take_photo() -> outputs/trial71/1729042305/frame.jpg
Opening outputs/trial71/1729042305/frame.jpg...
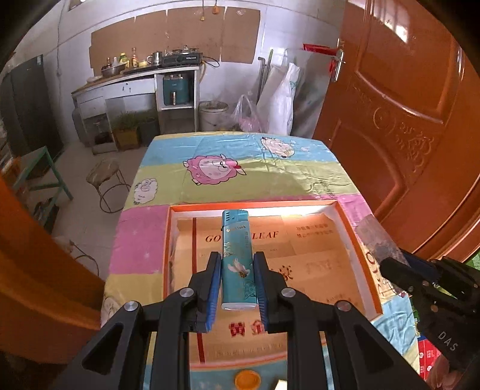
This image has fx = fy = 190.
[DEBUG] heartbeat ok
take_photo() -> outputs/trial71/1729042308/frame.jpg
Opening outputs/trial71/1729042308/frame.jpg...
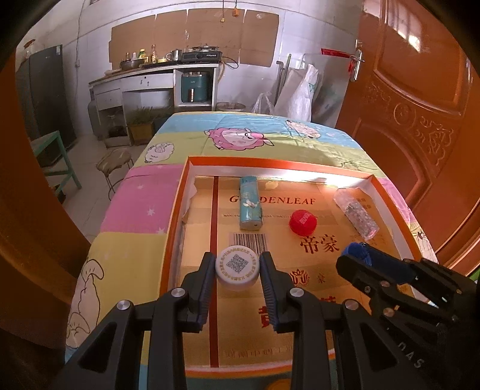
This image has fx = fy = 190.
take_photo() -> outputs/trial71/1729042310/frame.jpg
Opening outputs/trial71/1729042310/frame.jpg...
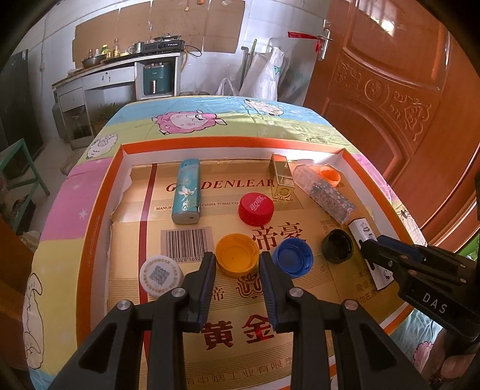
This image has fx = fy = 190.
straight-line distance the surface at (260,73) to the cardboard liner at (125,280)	136.7 centimeters
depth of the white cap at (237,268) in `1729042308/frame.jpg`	11.3 centimeters
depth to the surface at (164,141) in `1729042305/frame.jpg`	45.9 centimeters
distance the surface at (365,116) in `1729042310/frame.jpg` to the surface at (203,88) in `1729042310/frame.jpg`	160.8 centimeters
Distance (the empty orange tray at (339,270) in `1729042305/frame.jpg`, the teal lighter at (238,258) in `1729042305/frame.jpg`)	22.1 centimeters
